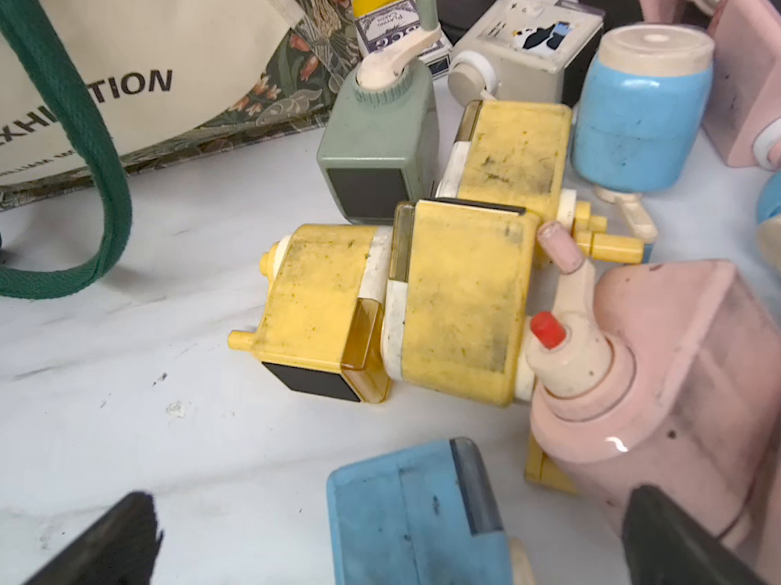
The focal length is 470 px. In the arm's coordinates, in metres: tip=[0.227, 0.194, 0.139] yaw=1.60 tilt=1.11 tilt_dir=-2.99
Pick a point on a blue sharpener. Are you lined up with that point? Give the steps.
Blue sharpener: pixel (417, 571)
Where the gripper would land if lowered straight down: (437, 563)
Gap right in the image ≈ -0.006 m
Gap up in the image ≈ -0.002 m
Image right, in the arm's axes = (cos(yaw), sin(yaw)) = (cos(1.60), sin(1.60)) = (-0.029, 1.000)
Image up, in the arm's axes = (-sin(yaw), cos(yaw)) = (-1.000, -0.029)
Move = gap right × image right + gap up × image up = -0.006 × (-0.029, 1.000) + (-0.002) × (-1.000, -0.029) = (0.002, -0.006) m
Target = tip + move = (0.227, 0.194) + (0.002, -0.006) = (0.229, 0.188) m
Distance to move = √(0.002² + (-0.006)²) = 0.006 m
Lined up (within 0.02 m)? 0.006 < 0.02, so yes
